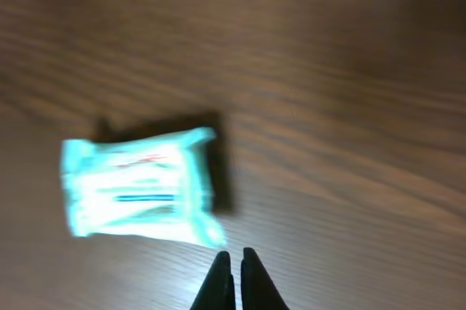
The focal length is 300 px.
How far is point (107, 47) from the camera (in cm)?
24.1
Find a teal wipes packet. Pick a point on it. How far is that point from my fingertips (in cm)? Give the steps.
Where the fingertips would meet: at (227, 275), depth ≈ 9.5 cm
Teal wipes packet: at (136, 181), depth ≈ 20.1 cm
Ahead = object depth − fingertip depth = 20.1 − 9.5 = 10.6 cm
Right of the fingertips ≈ -6.1 cm
Down from the fingertips ≈ -2.4 cm
Distance = √(ahead² + right² + down²) = √(10.6² + (-6.1)² + (-2.4)²) = 12.5 cm
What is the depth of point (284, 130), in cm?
21.8
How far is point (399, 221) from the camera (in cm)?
20.6
